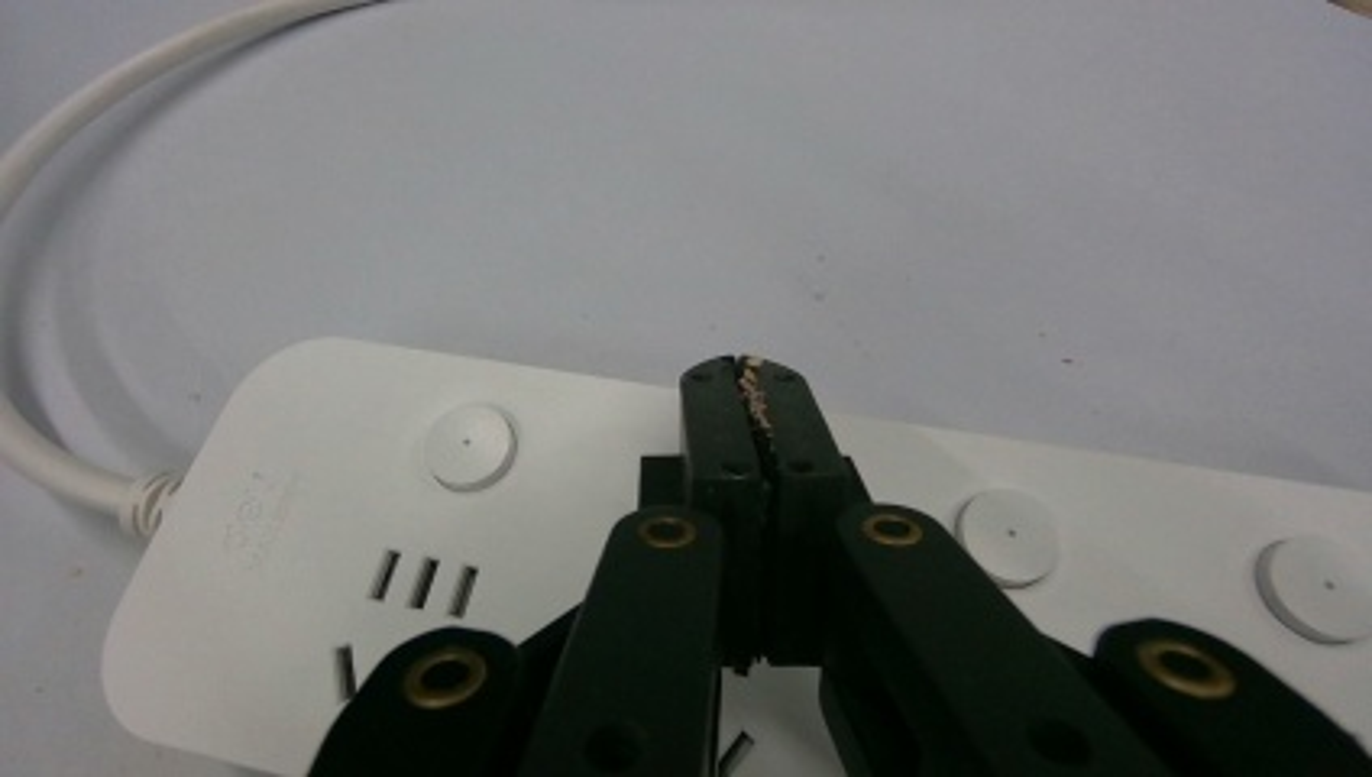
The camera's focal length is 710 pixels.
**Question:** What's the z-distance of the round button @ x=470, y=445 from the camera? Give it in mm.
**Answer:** 113 mm.

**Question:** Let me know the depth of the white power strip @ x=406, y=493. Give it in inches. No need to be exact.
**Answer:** 4 in.

